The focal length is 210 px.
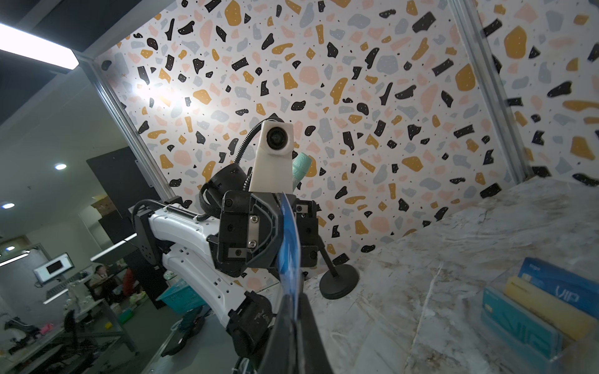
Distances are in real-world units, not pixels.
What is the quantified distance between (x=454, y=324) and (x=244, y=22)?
850 millimetres

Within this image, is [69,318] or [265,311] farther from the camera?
[69,318]

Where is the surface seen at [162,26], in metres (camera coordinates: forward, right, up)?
(0.669, -0.424, 0.474)

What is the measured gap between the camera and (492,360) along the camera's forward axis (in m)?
0.286

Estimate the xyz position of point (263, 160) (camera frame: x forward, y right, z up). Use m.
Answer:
(0.216, -0.033, 0.025)

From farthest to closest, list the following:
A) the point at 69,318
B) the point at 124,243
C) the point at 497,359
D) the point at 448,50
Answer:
the point at 69,318 → the point at 124,243 → the point at 448,50 → the point at 497,359

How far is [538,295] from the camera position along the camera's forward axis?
0.273m

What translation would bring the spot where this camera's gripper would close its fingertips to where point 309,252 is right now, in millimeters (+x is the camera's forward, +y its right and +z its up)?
(118, 14, -12)

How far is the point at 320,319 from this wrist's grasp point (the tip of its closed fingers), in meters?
0.487

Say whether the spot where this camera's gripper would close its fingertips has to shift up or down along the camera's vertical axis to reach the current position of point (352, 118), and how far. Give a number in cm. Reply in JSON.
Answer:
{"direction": "up", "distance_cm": 24.6}

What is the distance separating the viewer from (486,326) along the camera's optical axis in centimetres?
31.8

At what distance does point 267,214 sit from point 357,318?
0.408 meters

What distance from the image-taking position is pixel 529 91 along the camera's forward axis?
499mm

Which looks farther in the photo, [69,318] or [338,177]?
[69,318]

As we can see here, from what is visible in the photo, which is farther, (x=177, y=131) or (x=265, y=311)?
(x=177, y=131)

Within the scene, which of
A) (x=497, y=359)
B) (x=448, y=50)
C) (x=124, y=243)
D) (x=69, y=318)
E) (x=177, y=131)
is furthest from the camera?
(x=69, y=318)

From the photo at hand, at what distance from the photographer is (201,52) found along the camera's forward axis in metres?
0.669

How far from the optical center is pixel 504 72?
53.5cm

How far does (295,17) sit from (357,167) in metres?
0.459

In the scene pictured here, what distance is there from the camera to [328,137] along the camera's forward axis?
0.673 meters

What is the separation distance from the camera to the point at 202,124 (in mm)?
710

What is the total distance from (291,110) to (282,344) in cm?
66.3

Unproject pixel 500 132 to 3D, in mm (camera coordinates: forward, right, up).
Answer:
(588, 577, 140)

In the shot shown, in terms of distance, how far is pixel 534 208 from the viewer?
1.542 ft

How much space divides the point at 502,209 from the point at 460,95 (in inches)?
12.16

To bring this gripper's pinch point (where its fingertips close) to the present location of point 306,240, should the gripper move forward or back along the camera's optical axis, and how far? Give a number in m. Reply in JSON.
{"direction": "forward", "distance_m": 0.131}

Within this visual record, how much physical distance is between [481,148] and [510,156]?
0.070m
